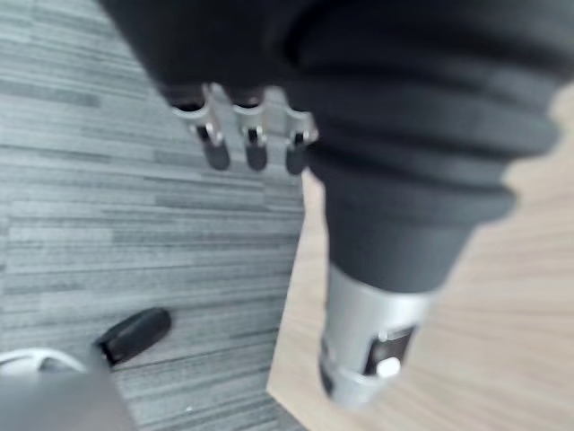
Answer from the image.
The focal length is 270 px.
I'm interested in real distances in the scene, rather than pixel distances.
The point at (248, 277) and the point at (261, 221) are 0.142 metres apart.
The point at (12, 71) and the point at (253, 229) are 0.560 metres apart.
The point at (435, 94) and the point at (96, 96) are 0.727 metres apart.
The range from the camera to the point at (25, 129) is 0.506 metres.
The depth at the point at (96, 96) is 0.570 metres.
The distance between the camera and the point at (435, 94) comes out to 0.040 metres.
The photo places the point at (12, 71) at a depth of 0.513 metres.
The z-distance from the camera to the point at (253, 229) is 0.667 metres.
